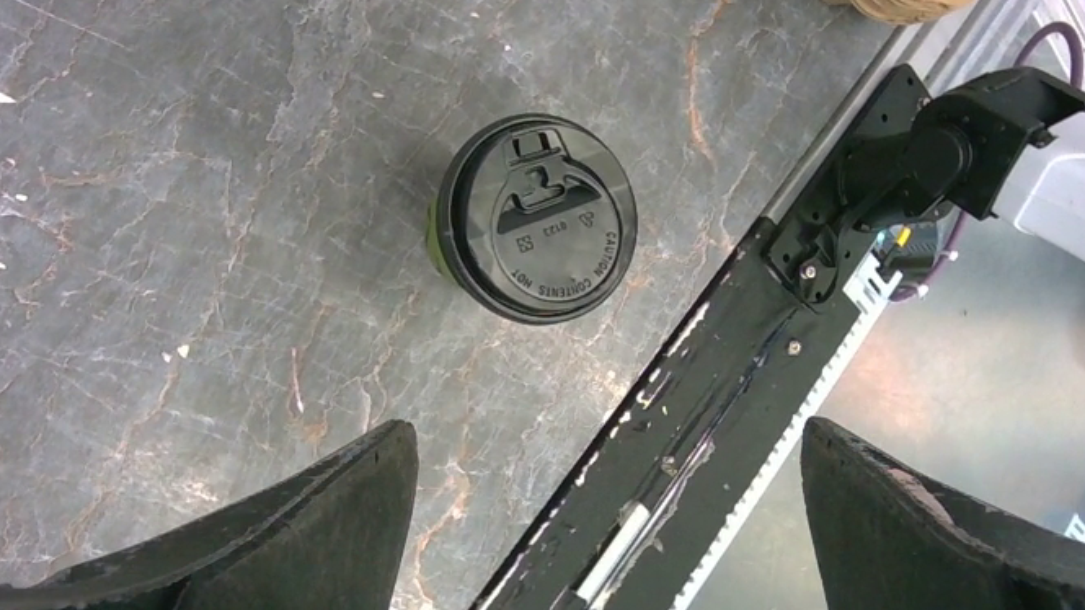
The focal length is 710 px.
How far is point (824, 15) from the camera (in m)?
0.504
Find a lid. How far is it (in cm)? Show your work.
Location: (539, 207)
Endpoints: (536, 114), (536, 322)
Apparent size = 322 - 114 = 208 px
Physical size: about 8.6 cm
Depth = focal length * physical size / apparent size = 710 * 8.6 / 208 = 29.4 cm
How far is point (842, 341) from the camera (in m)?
0.531
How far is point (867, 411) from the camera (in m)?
0.548
